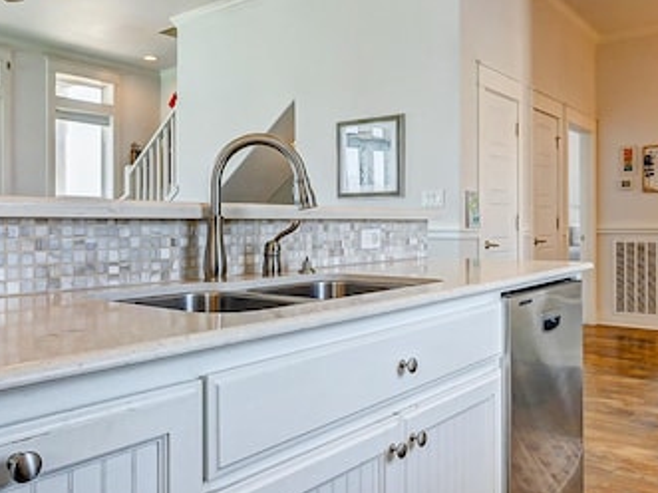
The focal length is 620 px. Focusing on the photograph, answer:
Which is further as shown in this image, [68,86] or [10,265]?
[68,86]

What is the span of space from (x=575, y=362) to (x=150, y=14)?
17.5 feet

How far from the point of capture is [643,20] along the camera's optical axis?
18.5ft

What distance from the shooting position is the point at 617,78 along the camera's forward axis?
20.2ft

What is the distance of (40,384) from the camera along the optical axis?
677 millimetres

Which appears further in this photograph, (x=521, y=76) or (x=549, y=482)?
(x=521, y=76)

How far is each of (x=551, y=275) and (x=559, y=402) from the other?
1.24ft

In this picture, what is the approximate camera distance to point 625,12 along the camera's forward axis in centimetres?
546

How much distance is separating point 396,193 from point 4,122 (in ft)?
15.3

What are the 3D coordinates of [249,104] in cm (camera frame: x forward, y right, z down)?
(520, -65, -118)

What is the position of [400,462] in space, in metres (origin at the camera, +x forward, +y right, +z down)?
(1.18, 0.14, 0.41)

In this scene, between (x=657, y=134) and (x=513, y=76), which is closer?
(x=513, y=76)

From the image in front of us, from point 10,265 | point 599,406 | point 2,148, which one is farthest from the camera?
point 2,148

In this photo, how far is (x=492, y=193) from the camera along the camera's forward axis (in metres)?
4.32

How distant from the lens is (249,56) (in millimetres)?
5221

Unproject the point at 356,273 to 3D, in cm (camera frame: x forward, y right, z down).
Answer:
(188, 9, 8)

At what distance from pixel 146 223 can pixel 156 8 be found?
4.86 m

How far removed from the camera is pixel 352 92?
444cm

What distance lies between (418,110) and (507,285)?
2.77 metres

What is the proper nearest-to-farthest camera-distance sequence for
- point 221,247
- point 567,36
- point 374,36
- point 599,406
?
point 221,247 → point 599,406 → point 374,36 → point 567,36

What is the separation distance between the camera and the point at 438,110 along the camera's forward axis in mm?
3990

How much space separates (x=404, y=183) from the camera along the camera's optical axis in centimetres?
416

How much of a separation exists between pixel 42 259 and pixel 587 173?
589 cm
